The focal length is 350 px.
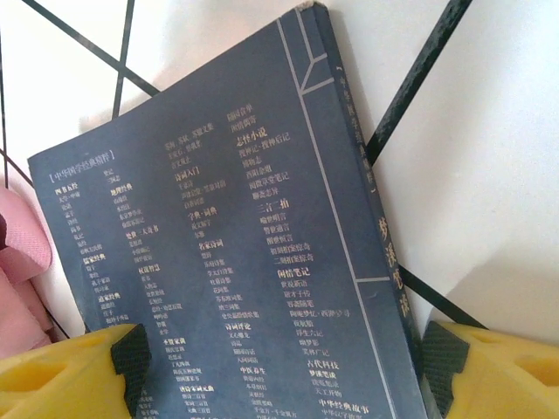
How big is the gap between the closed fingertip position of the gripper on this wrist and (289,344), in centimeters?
1.2

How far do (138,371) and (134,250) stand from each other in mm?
50

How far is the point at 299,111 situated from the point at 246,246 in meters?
0.042

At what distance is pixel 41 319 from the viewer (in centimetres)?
24.2

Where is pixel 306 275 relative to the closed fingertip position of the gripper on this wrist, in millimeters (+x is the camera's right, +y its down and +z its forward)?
(5, -17, 2)

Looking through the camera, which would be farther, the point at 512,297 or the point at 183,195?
the point at 183,195

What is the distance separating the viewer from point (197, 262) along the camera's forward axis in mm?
114

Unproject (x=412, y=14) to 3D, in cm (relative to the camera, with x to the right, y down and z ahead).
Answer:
(2.9, -4.3, 7.4)

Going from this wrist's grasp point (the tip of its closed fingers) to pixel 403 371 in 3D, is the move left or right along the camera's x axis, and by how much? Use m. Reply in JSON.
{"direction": "right", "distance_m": 0.030}

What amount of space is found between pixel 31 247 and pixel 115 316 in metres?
0.118

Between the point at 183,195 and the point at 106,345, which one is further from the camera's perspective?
the point at 183,195

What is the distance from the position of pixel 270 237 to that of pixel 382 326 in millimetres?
37

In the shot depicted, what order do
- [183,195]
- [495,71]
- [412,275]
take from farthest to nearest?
[183,195] → [412,275] → [495,71]

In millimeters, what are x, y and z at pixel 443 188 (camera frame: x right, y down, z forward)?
(38, -6, 80)

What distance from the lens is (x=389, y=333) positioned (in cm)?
8.7

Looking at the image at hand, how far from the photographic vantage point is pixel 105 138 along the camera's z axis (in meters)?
0.121

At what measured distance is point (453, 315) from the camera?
8.6cm

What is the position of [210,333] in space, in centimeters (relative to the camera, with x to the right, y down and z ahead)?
(-2.4, 4.1, 11.9)

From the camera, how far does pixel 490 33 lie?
67 mm

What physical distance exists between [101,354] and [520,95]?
0.101 m

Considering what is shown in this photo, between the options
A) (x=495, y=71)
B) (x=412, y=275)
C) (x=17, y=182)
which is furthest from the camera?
(x=17, y=182)

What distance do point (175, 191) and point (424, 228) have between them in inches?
2.94

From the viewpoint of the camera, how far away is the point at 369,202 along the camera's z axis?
81 millimetres

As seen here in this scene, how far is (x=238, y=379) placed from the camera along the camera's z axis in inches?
4.67

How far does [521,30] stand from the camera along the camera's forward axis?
6.5cm

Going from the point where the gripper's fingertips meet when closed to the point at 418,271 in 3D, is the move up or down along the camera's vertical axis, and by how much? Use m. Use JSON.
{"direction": "up", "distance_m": 0.020}
